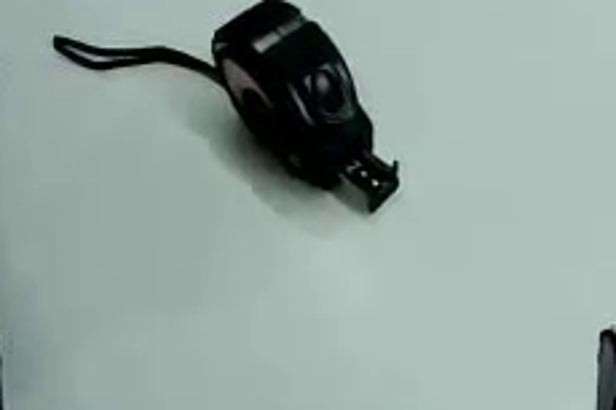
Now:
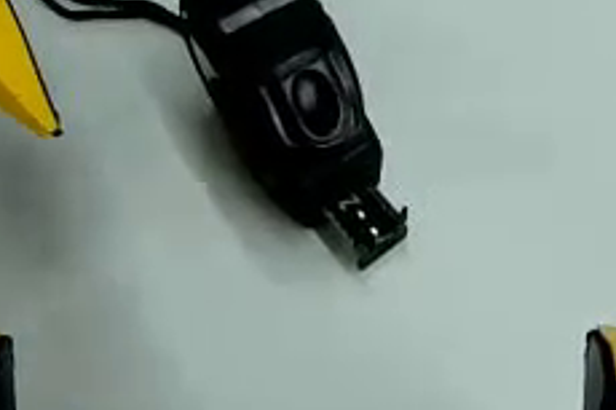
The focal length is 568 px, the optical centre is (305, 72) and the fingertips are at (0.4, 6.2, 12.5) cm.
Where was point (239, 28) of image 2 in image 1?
[268, 47]
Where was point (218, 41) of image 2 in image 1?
[253, 58]
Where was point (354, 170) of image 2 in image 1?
[355, 141]
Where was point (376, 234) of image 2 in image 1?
[378, 185]
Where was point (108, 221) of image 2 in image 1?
[164, 215]
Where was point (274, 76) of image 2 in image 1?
[297, 75]
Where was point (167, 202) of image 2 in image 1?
[210, 192]
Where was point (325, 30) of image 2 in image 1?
[326, 43]
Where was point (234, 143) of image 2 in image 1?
[257, 140]
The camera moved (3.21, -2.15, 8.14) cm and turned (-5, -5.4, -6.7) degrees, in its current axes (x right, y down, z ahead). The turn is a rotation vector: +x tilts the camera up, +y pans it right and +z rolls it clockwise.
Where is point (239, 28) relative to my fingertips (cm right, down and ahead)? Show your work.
Match in image 1: (268, 47)
Lens distortion: small
Corrected for the turn = (268, 47) rotated by (5, 5.4, 6.7) degrees = (328, -4)
Disparity in x = 328 - 239 = 89 px
Pixels from centre = 328 - 305 = 23 px
Depth = (focal length × move right - pixels from centre × move ahead) / disparity = (568 × 3.21 - 23 × 8.14) / 89 = (1823.28 - 187.22) / 89 = 1636.06 / 89 = 18.4 cm
Right of the camera = (x - centre x) × depth / focal length = (239 - 305) × 18.4 / 568 = -2.1 cm
Down from the camera = (y - centre y) × depth / focal length = (28 - 72) × 18.4 / 568 = -1.4 cm
Offset = (right, down, depth) - fingertips = (-2.1, -1.4, 18.4) - (0.4, 6.2, 12.5) = (-2.5, -7.6, 5.9) cm
Would closing now pinch that exact spot? no
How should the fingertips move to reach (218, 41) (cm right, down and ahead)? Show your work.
Match in image 1: (253, 58)
Lens distortion: small
Corrected for the turn = (253, 58) rotated by (5, 5.4, 6.7) degrees = (311, 6)
Disparity in x = 311 - 218 = 93 px
Pixels from centre = 311 - 305 = 6 px
Depth = (focal length × move right - pixels from centre × move ahead) / disparity = (568 × 3.21 - 6 × 8.14) / 93 = (1823.28 - 48.84) / 93 = 1774.44 / 93 = 19.1 cm
Right of the camera = (x - centre x) × depth / focal length = (218 - 305) × 19.1 / 568 = -2.9 cm
Down from the camera = (y - centre y) × depth / focal length = (41 - 72) × 19.1 / 568 = -1.0 cm
Offset = (right, down, depth) - fingertips = (-2.9, -1.0, 19.1) - (0.4, 6.2, 12.5) = (-3.3, -7.2, 6.6) cm
Would closing now pinch that exact spot? no
